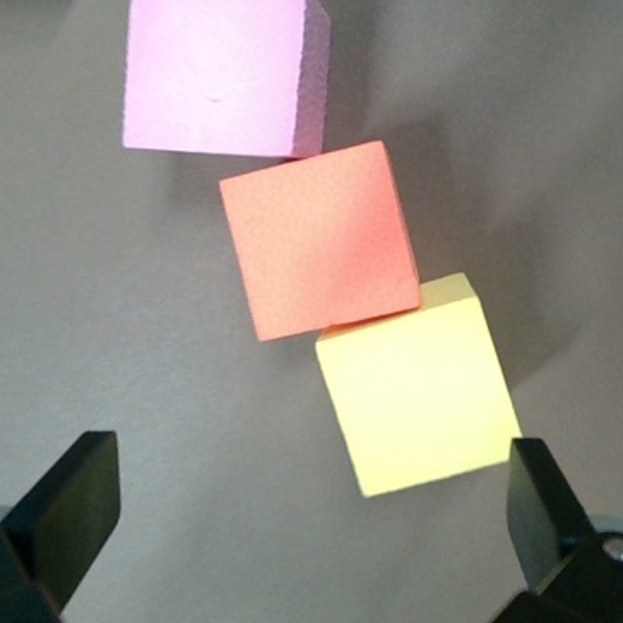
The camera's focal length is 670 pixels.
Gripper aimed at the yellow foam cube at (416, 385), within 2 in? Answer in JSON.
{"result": true}

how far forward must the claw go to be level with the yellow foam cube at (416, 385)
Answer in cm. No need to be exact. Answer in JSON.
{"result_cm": 7}

